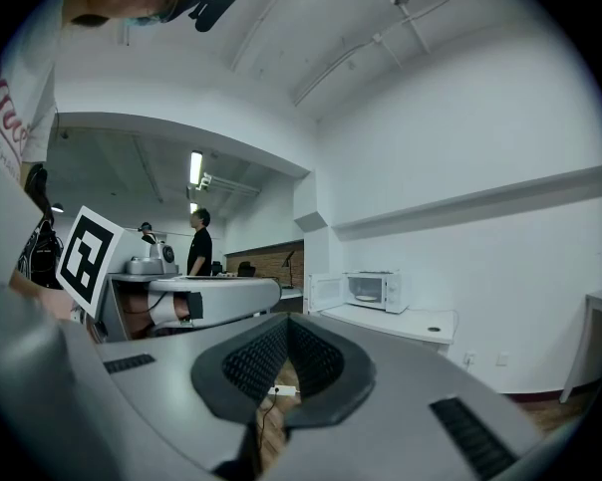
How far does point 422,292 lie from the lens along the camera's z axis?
0.980 metres

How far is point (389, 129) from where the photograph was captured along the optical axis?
1.119m

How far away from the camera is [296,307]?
2035 mm

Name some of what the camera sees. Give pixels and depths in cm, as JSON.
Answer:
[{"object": "microwave", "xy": [375, 289], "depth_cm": 120.8}]

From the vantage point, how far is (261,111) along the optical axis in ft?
4.435

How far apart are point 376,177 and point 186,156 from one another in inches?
151.77

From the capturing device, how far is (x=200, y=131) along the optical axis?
985 millimetres

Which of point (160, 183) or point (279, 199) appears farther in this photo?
point (160, 183)

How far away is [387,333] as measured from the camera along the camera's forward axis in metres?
0.642

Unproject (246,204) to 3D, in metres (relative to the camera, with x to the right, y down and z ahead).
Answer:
(-1.555, -1.039, 4.114)

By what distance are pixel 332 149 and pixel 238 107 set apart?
1159 millimetres

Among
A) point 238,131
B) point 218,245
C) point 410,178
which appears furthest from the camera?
point 218,245

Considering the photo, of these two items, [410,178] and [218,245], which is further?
[218,245]

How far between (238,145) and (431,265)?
6.374 feet

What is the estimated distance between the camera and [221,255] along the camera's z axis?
5815 mm

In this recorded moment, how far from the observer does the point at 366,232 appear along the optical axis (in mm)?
1439

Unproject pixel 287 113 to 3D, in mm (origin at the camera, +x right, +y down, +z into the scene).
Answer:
(-155, -1636, 1593)

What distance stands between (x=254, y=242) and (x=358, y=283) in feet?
8.495
